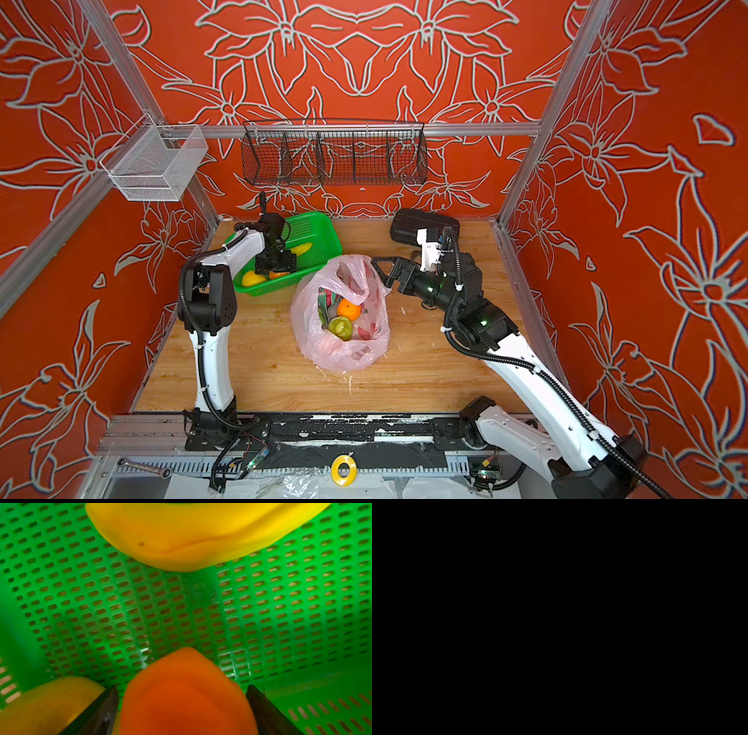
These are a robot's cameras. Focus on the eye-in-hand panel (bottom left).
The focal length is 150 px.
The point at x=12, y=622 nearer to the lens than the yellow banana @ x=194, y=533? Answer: No
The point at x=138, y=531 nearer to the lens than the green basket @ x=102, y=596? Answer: Yes
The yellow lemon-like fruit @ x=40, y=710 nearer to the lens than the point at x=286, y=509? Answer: No
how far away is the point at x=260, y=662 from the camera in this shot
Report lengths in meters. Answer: About 0.129m
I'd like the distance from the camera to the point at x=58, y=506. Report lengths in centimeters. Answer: About 9.4cm
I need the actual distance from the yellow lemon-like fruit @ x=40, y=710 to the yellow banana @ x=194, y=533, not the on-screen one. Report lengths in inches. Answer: About 5.7in
